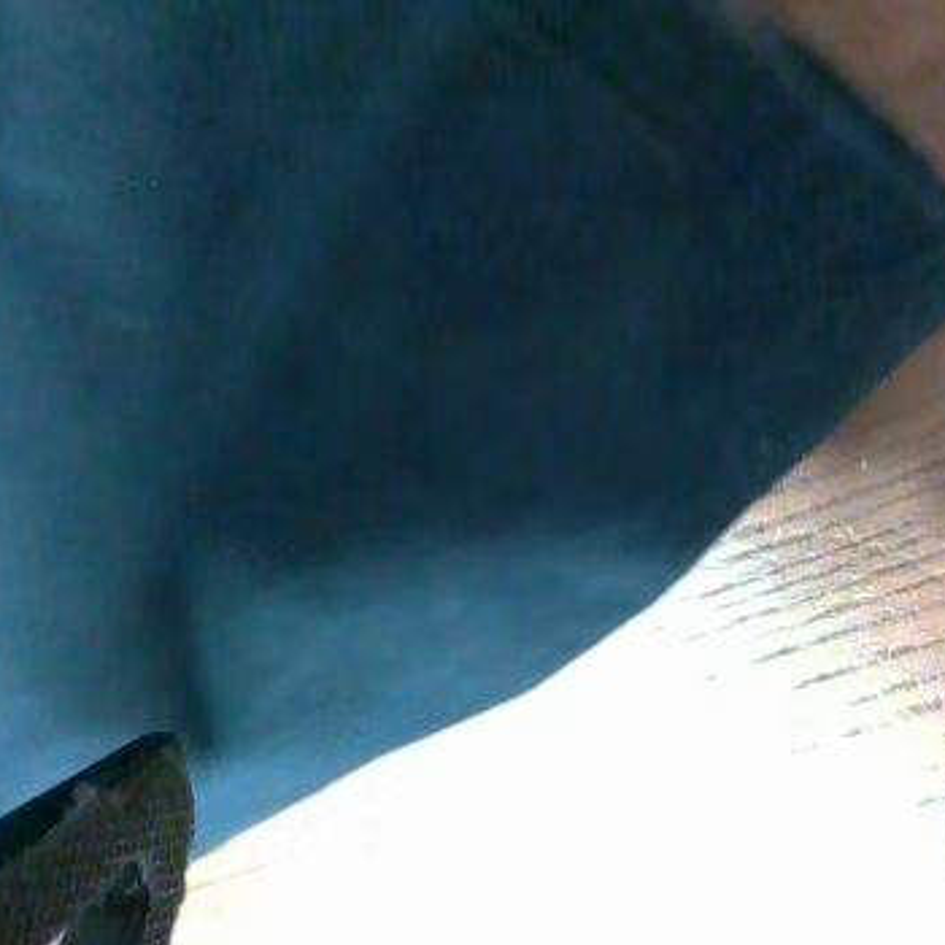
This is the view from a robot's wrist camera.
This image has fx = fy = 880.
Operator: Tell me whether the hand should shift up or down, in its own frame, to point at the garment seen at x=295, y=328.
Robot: up
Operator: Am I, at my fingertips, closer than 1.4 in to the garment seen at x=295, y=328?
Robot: no
